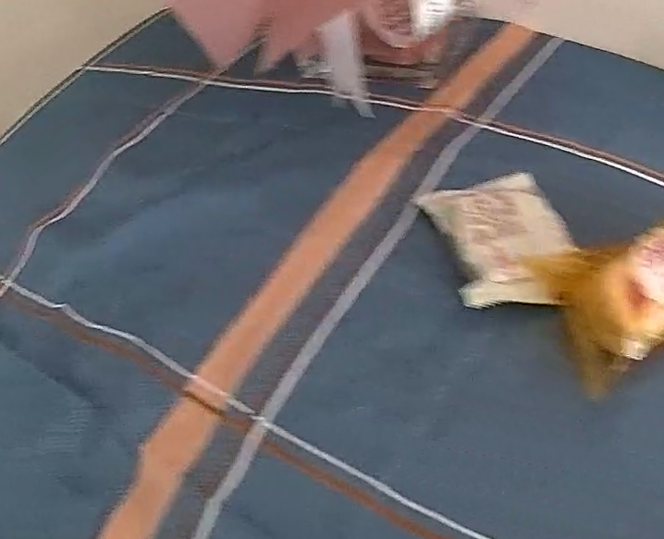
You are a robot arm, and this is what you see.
The camera is separated from point 399,238 by 287 millimeters.
The camera is separated from point 647,176 by 289 millimeters.
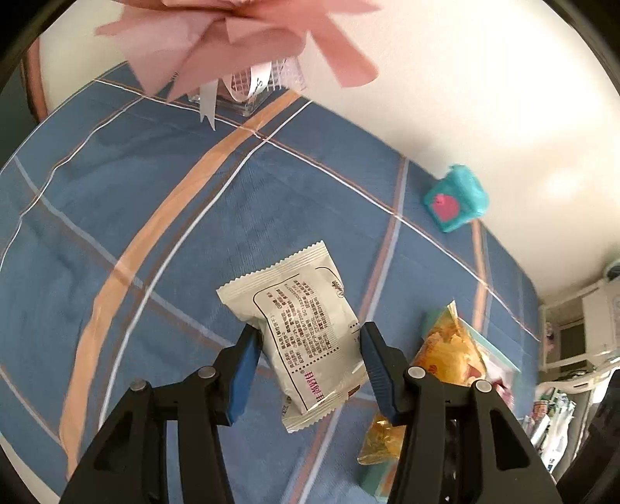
The camera is separated from point 256,283 by 104 millimeters.
The camera is separated from point 407,85 by 265 millimeters.
